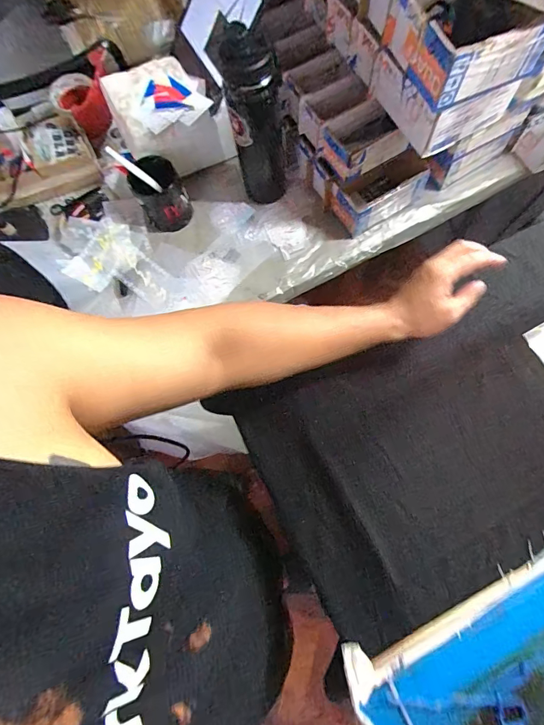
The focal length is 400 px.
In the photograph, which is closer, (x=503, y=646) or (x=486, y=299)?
(x=503, y=646)

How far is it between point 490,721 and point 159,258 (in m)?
0.79

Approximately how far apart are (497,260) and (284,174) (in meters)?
0.46

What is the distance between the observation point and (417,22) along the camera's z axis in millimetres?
471

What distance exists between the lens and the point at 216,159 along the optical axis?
0.81m

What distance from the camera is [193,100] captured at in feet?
2.33

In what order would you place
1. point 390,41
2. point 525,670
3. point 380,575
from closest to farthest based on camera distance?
point 525,670, point 380,575, point 390,41

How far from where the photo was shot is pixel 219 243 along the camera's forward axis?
77.6cm

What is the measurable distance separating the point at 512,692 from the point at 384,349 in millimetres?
360

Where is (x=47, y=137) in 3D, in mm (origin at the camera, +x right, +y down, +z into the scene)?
(-410, -416, 816)

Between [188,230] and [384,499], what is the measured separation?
1.966ft

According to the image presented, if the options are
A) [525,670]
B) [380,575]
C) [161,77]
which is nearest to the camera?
[525,670]

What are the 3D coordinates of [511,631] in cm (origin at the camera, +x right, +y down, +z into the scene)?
(21.1, 23.7, 32.2)

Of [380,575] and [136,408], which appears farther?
[380,575]

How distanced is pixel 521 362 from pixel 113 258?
2.241ft

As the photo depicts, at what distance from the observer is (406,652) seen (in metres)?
0.34

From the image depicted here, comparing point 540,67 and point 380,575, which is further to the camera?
point 540,67

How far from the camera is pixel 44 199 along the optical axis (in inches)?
32.21

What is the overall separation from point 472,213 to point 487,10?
44.8cm

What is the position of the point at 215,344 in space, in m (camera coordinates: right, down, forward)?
(-0.049, -0.015, 0.372)

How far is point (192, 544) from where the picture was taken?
52.7 cm

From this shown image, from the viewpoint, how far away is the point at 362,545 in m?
0.50

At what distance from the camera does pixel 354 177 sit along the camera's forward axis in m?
0.68
